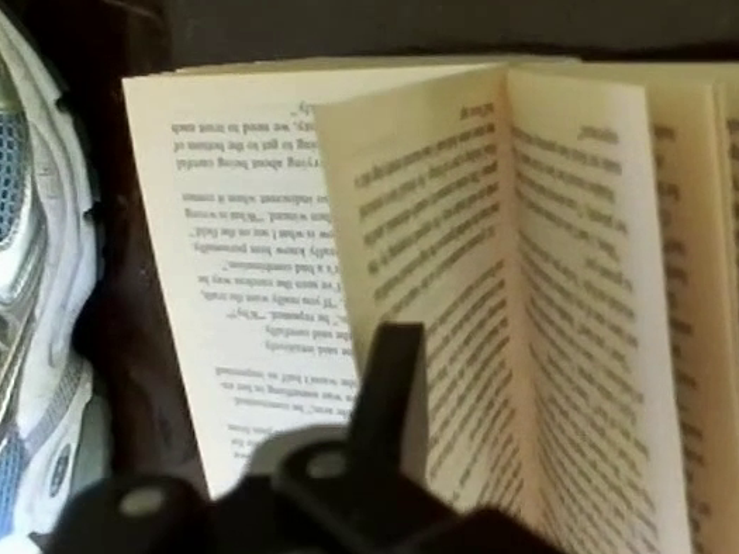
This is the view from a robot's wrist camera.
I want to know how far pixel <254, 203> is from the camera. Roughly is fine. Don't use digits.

eleven inches

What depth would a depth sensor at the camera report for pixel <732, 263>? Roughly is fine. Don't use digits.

seven inches

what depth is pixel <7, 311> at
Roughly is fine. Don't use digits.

eighteen inches

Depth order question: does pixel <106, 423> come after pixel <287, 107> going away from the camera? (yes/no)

yes

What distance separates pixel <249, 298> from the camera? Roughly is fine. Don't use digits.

twelve inches

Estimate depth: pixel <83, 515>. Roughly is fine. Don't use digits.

four inches

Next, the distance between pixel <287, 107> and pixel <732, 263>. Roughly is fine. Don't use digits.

five inches

